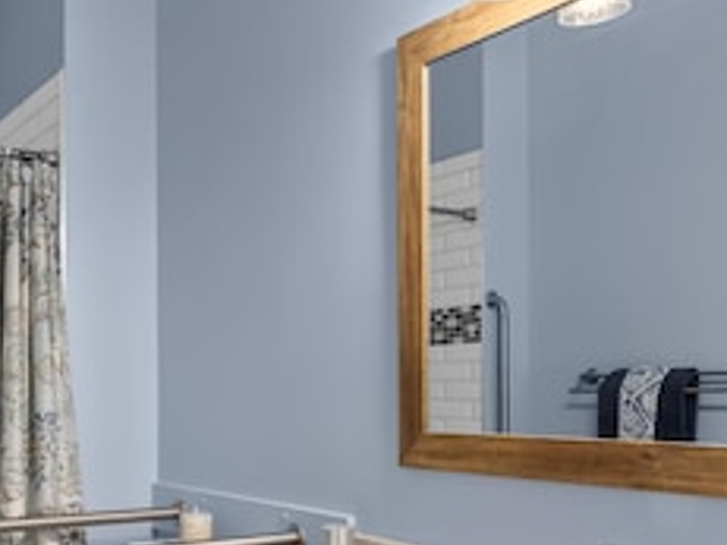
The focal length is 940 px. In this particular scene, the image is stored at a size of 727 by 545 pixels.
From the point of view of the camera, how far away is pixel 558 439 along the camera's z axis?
62.4 inches

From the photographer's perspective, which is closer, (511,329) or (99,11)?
(511,329)

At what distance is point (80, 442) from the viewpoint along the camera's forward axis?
2.60 m

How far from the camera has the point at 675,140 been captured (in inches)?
59.2

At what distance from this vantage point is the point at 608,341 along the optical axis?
5.08ft

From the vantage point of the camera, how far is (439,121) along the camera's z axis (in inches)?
73.2

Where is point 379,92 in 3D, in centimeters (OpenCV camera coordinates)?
(2, -36, 201)

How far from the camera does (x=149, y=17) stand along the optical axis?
2.87 metres

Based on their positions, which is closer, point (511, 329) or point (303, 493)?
point (511, 329)

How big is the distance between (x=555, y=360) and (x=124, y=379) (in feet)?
4.93

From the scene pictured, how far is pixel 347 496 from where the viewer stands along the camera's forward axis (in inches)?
79.2

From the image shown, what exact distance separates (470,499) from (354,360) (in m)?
0.43

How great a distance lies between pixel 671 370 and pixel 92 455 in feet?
5.73

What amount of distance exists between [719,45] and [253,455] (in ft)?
4.51

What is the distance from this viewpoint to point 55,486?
96.4 inches

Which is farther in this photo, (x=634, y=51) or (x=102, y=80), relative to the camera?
(x=102, y=80)

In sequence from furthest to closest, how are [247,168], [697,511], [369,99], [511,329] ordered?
[247,168], [369,99], [511,329], [697,511]

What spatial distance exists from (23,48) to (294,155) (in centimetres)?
132

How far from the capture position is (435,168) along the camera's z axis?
6.10 feet

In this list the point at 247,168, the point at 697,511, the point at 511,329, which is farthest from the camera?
the point at 247,168

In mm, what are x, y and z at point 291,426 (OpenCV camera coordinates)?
(-175, 365, 2186)

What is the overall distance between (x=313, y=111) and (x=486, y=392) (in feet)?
2.68

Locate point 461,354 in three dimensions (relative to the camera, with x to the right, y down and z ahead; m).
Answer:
(0.17, 0.16, 1.76)
